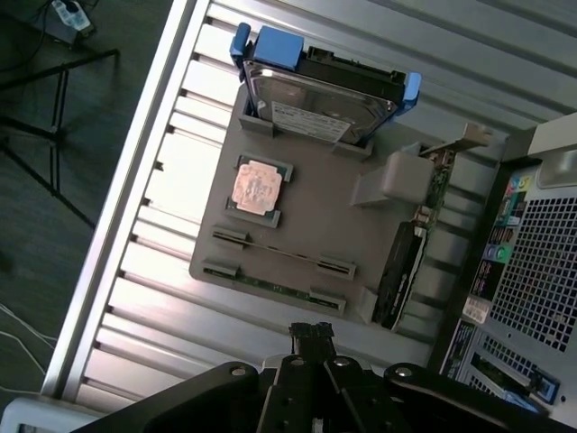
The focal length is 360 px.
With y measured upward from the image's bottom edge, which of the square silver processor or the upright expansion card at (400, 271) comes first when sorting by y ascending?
the upright expansion card
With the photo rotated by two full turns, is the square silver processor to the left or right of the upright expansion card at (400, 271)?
left
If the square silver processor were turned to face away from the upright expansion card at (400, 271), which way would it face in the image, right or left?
left
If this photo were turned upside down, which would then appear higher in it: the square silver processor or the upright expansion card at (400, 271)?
the upright expansion card
